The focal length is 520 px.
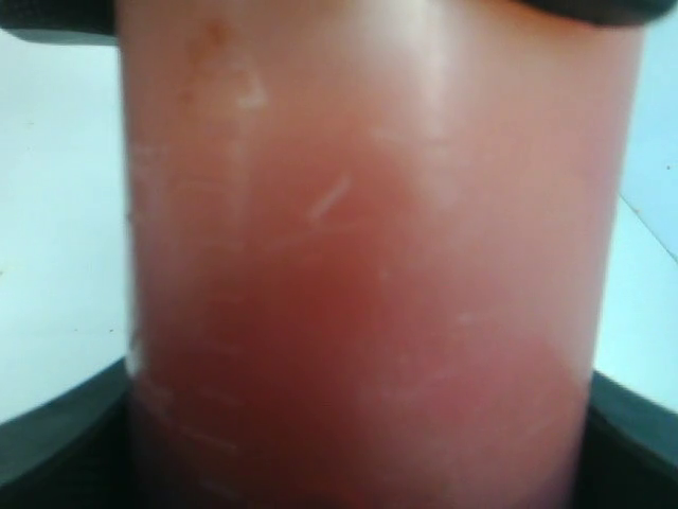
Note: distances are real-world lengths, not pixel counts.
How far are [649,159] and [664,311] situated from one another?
14.6 cm

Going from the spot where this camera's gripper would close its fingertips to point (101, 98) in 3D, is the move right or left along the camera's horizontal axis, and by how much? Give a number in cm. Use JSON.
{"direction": "left", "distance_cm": 25.2}

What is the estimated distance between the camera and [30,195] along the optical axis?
0.435 meters

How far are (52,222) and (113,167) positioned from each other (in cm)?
8.1

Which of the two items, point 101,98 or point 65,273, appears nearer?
point 65,273

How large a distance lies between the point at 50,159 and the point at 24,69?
17.8cm

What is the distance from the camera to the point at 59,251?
0.395 m

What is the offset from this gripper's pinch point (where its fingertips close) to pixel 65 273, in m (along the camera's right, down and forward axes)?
(-0.199, -0.005, 0.262)

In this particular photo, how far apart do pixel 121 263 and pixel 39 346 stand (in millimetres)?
81

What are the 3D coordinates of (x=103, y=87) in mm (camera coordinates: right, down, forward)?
(-255, -158, 573)

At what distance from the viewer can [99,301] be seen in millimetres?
367

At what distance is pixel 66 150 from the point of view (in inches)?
19.07

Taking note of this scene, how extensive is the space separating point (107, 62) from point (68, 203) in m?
0.256

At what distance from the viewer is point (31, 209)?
0.424 meters

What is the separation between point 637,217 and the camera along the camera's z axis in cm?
51.3

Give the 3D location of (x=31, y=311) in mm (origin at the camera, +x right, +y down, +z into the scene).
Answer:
(-206, 52, 355)

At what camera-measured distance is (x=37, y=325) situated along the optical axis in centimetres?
34.8

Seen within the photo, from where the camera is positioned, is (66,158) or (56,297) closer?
(56,297)

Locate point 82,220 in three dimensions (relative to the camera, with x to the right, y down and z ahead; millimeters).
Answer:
(-205, -11, 422)

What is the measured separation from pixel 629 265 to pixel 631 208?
0.279 feet

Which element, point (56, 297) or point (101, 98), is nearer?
point (56, 297)

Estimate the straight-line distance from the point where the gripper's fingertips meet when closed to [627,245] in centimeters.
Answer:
44.9

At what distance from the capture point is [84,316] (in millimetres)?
357

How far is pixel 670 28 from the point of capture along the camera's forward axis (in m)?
0.442
